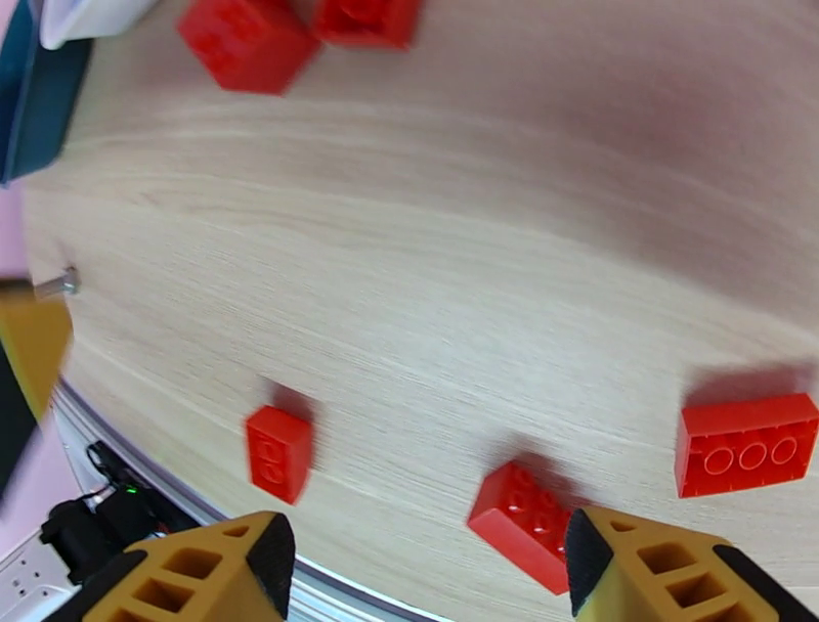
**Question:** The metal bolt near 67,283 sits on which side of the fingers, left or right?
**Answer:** left

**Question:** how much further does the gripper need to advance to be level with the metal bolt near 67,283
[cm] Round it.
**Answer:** 20 centimetres

